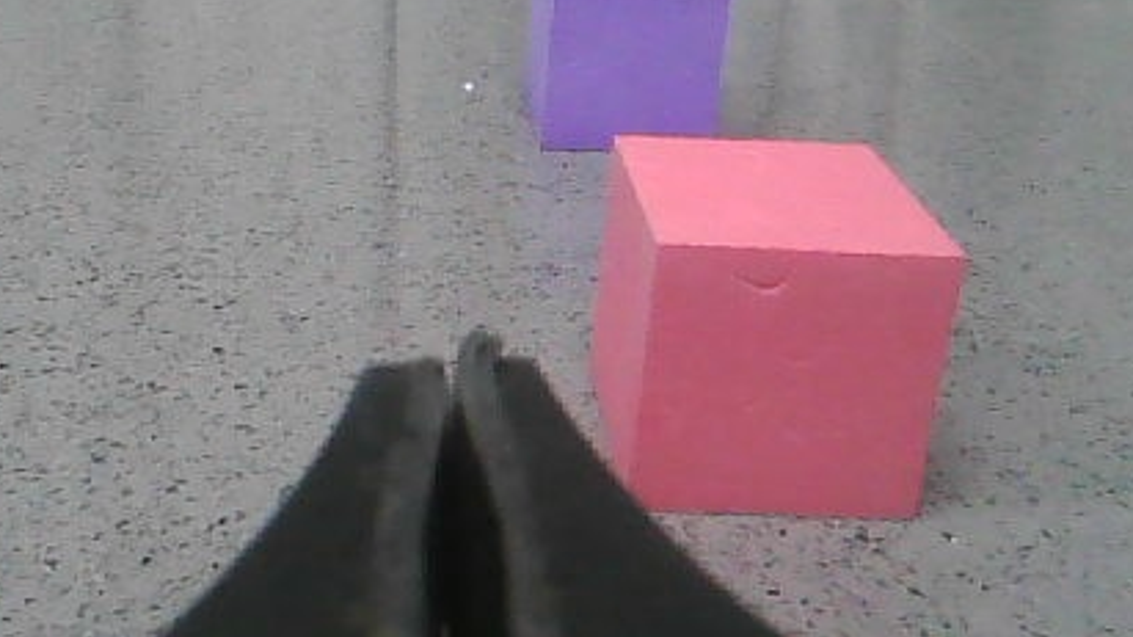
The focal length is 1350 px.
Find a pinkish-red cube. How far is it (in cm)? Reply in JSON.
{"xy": [778, 288], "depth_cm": 25.9}
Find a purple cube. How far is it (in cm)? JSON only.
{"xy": [624, 17], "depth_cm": 45.5}
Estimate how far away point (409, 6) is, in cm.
64.4
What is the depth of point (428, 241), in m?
0.394
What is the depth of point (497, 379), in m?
0.112
